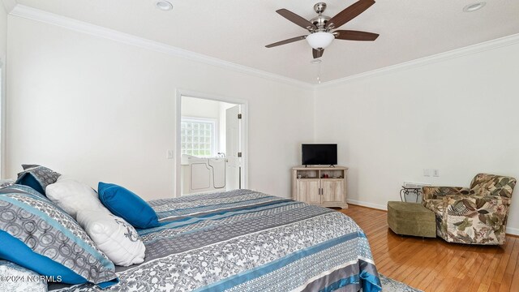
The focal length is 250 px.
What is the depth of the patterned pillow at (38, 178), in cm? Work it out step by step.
Edges: (21, 165), (57, 180)
Physical span ≈ 22.2 cm
Span in pixels = sqrt((57 - 21)^2 + (180 - 165)^2) = 39 px
Distance from the camera = focal length * physical span / span in pixels = 250 * 22.2 / 39 = 142.3 cm
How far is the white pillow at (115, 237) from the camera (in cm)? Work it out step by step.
Edges: (84, 209), (141, 263)
Physical span ≈ 36.2 cm
Span in pixels = sqrt((141 - 84)^2 + (263 - 209)^2) = 79 px
Distance from the camera = focal length * physical span / span in pixels = 250 * 36.2 / 79 = 114.6 cm
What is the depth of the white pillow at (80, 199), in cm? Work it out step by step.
Edges: (60, 175), (108, 211)
Physical span ≈ 31.5 cm
Span in pixels = sqrt((108 - 60)^2 + (211 - 175)^2) = 60 px
Distance from the camera = focal length * physical span / span in pixels = 250 * 31.5 / 60 = 131.2 cm
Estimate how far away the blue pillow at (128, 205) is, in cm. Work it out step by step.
Edges: (97, 185), (159, 226)
Physical span ≈ 45.7 cm
Span in pixels = sqrt((159 - 97)^2 + (226 - 185)^2) = 74 px
Distance from the camera = focal length * physical span / span in pixels = 250 * 45.7 / 74 = 154.4 cm
